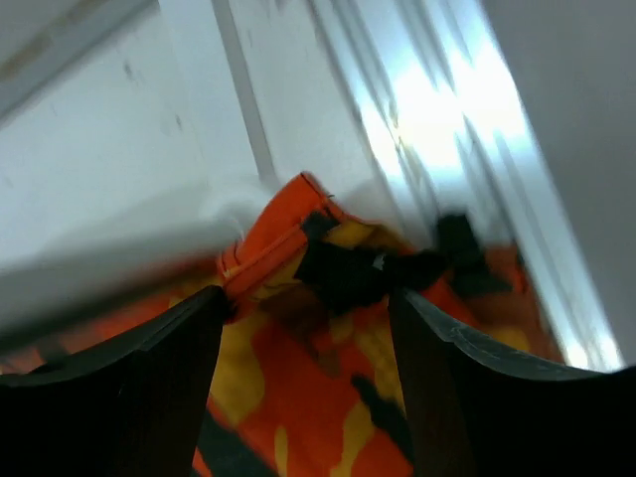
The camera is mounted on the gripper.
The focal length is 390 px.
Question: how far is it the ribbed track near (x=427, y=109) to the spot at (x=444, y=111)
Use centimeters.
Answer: 0.8 cm

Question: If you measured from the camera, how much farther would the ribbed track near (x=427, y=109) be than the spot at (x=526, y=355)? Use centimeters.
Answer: 11.6 cm

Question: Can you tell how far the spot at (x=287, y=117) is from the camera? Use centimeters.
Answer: 21.6 cm

